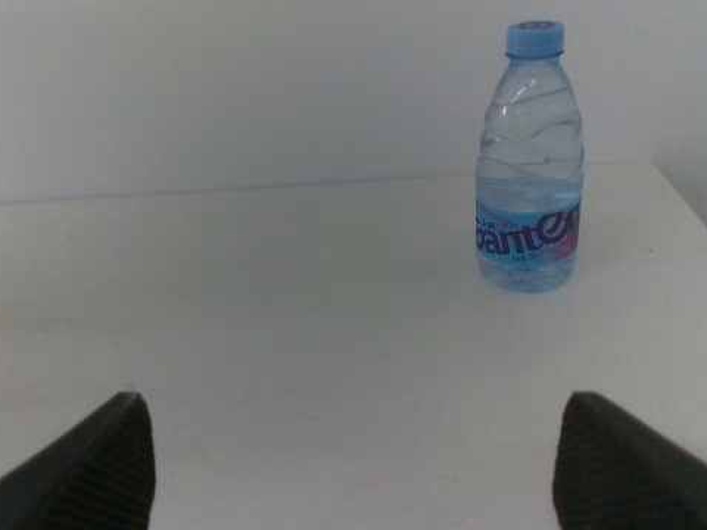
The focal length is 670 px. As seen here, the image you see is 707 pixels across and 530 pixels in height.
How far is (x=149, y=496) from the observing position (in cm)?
11.5

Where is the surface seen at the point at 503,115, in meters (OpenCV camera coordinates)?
(0.089, -0.090, 0.405)

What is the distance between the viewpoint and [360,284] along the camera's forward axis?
1.565 ft

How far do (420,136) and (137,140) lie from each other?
0.880 ft

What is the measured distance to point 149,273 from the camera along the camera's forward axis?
0.51 meters

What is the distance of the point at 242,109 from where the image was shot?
0.61 metres

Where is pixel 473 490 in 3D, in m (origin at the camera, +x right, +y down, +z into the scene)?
(0.056, 0.105, 0.315)

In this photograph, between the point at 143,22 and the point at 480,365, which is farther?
the point at 143,22

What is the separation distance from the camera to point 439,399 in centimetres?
37.0

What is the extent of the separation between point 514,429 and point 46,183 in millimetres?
528

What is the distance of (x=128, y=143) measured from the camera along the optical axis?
63.2 cm

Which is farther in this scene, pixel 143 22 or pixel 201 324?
pixel 143 22

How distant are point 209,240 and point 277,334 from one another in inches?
5.91

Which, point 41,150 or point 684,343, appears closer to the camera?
point 684,343

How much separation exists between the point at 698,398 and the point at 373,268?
0.23m

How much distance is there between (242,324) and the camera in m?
0.44

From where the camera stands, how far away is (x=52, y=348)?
0.43 m

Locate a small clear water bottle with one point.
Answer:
(532,162)
